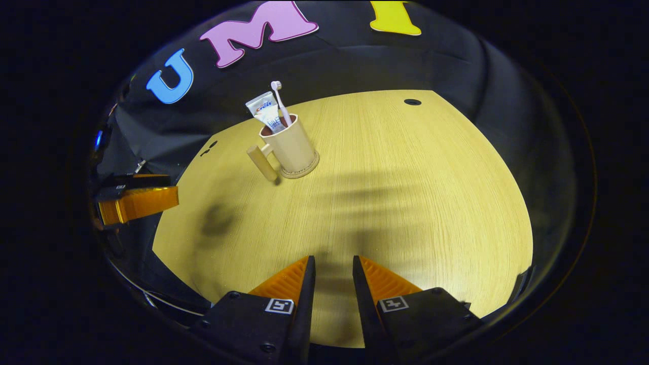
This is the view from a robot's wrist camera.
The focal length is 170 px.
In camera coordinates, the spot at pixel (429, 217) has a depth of 19.8 cm.
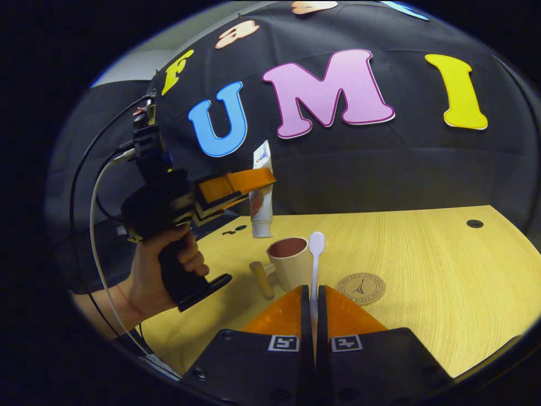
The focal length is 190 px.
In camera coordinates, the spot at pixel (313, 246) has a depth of 15.0 cm.
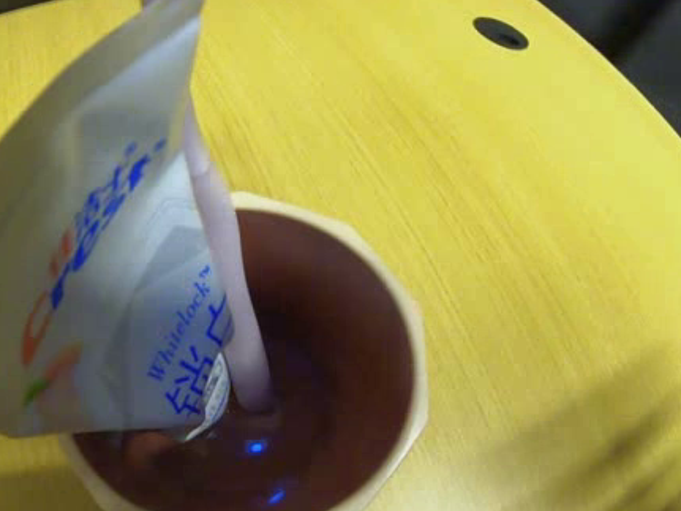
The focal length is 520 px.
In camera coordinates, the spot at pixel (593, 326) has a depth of 28.5 cm.
